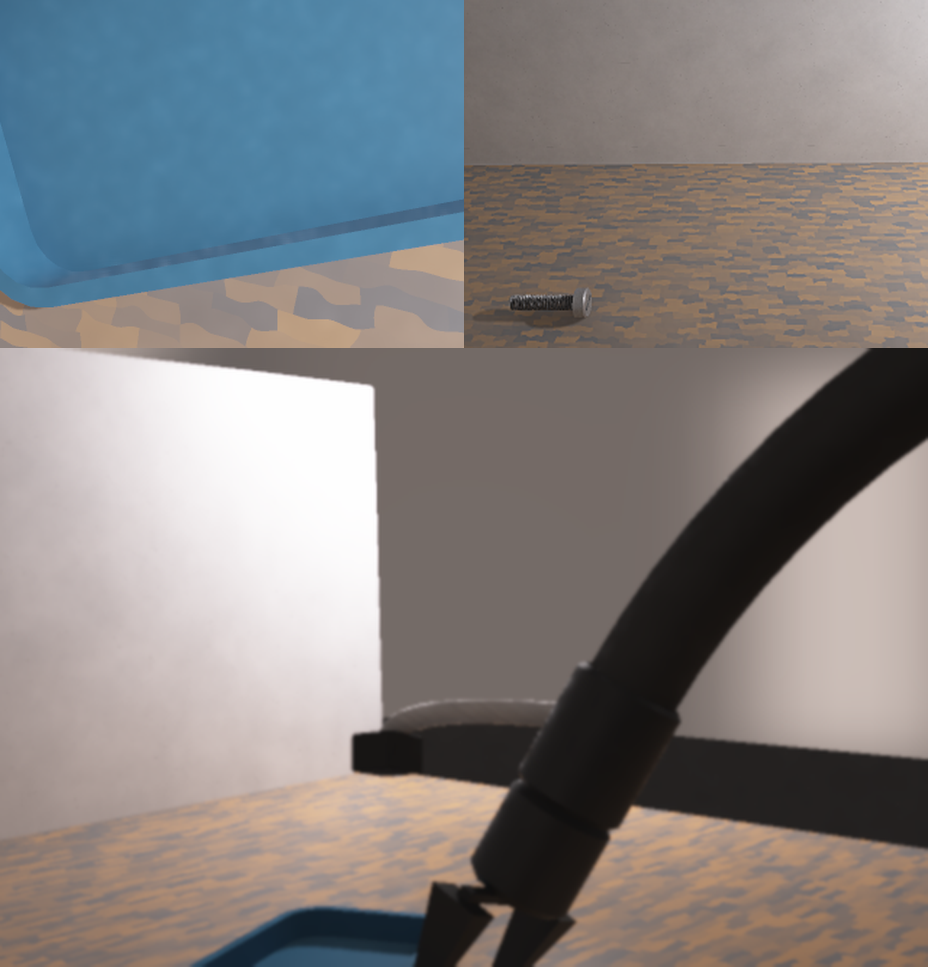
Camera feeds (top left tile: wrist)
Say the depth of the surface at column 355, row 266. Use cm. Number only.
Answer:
11.7
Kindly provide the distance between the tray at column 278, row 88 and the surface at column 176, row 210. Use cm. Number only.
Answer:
5.4
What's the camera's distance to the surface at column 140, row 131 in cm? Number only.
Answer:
13.8
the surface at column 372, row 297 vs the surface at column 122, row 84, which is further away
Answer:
surface at column 122, row 84
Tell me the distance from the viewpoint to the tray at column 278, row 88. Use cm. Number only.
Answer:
12.0
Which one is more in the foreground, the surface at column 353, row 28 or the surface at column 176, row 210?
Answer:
surface at column 353, row 28
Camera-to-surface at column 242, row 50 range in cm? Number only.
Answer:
12.3
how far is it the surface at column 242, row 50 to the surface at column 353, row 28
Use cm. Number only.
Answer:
3.4
